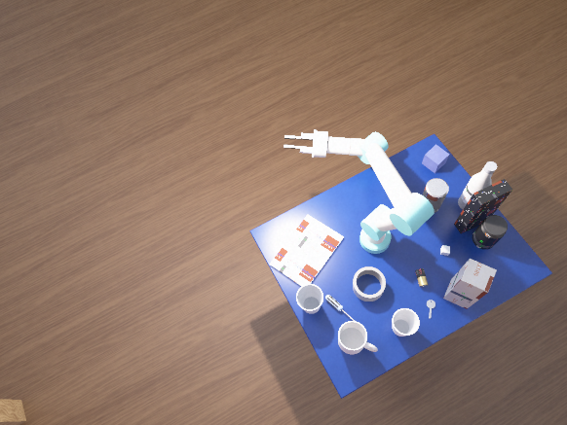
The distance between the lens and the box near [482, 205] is 1.18 metres.
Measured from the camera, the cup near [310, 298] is 1.33 metres away.
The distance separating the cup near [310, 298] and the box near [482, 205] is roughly 0.55 metres.
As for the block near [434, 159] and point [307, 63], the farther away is point [307, 63].
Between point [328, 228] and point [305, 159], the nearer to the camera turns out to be point [328, 228].
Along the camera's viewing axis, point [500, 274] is 1.30 metres out.
